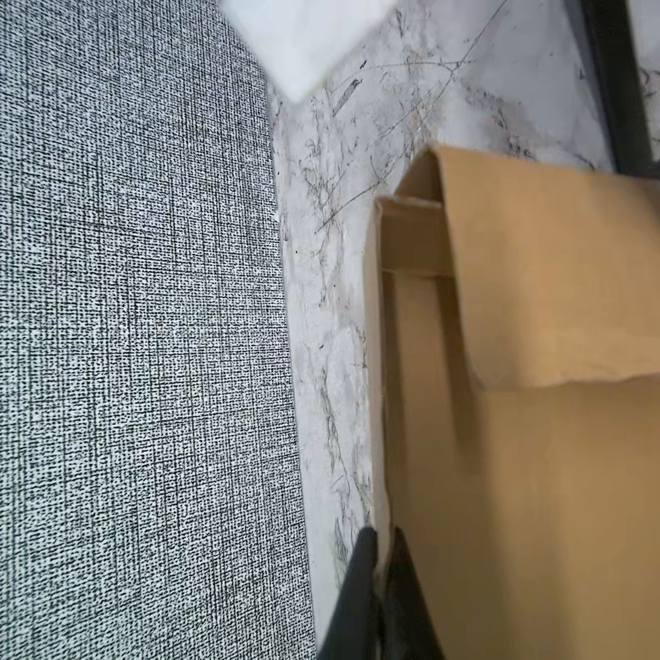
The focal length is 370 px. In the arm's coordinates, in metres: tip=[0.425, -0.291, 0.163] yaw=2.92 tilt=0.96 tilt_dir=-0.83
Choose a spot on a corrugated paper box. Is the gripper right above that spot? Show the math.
Corrugated paper box: pixel (612, 496)
Going straight down, the gripper lands at: (596, 445)
Error right in the image ≈ 0.018 m
Error up in the image ≈ -0.010 m
Image right, in the arm's axes = (cos(yaw), sin(yaw)) = (cos(2.92), sin(2.92)) = (-0.976, 0.220)
Image up, in the arm's axes = (-sin(yaw), cos(yaw)) = (-0.220, -0.976)
Move = error right * image right + error up * image up = 0.018 * (-0.976, 0.220) + (-0.010) * (-0.220, -0.976) = (-0.015, 0.014) m
New position = tip + move = (0.425, -0.291) + (-0.015, 0.014) = (0.410, -0.277) m
Length of the move = sqrt((-0.015)^2 + 0.014^2) = 0.021 m
Lined up (within 0.02 m)? 0.021 >= 0.02, so no
